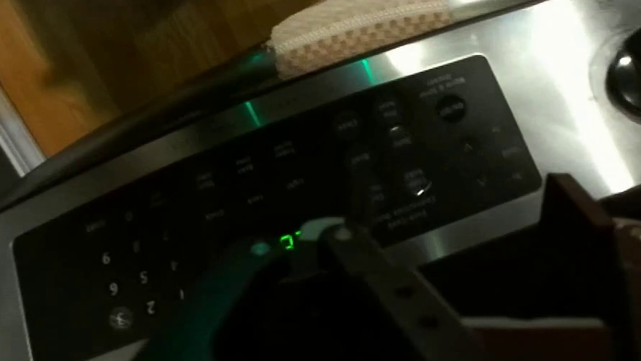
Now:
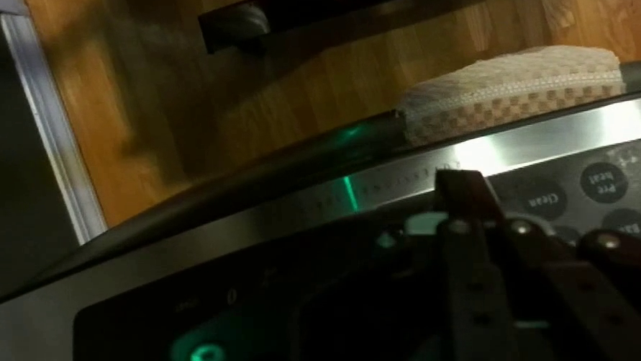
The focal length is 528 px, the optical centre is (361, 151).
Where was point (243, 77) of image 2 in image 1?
out of view
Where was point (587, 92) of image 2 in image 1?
[422, 19]
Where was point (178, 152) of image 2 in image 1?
[101, 78]
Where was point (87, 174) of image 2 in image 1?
[12, 108]
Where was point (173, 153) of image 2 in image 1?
[96, 80]
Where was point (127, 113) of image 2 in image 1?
[42, 43]
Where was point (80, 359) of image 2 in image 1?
[22, 272]
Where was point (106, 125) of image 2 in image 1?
[22, 57]
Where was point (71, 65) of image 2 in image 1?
out of view
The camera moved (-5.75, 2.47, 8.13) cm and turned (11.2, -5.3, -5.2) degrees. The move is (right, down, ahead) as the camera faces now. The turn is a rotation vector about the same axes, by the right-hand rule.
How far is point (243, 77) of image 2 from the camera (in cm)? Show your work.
Match in image 1: out of view, so can't triangulate
Depth by eye ≈ 109.5 cm
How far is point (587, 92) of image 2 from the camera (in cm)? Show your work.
Match in image 1: (422, 19)
Lens distortion: small
Corrected for the turn = (422, 19) rotated by (-11.2, 5.3, 5.2) degrees = (477, 132)
Shift in x = 477 − 587 = -110 px
Pixels from centre = 477 − 361 = 116 px
Depth = (focal length × move right − pixels from centre × move ahead) / shift = (528 × (-5.75) − 116 × 8.13) / (-110) = (-3036 − 943.08) / (-110) = -3979.08 / (-110) = 36.2 cm
